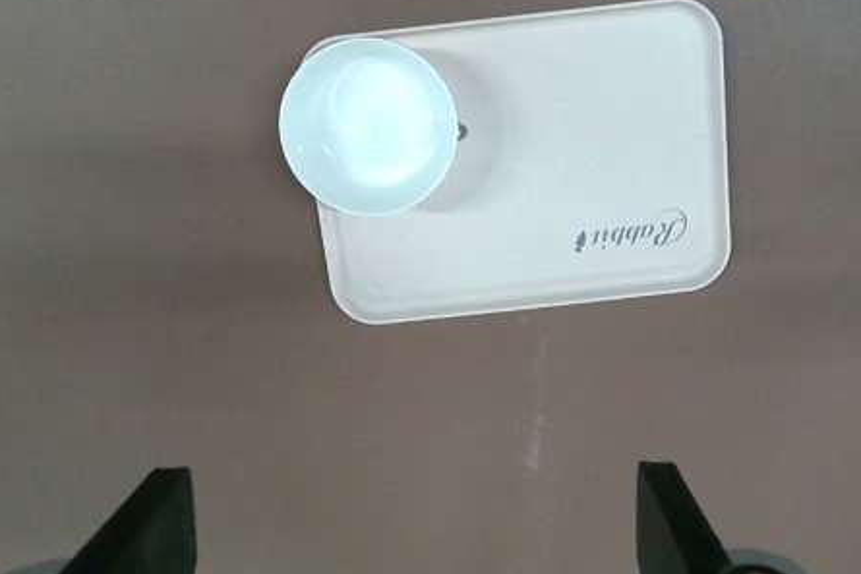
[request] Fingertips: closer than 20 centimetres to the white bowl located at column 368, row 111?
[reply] No
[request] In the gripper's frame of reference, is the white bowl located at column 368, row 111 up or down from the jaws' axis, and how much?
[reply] 9.0 centimetres up
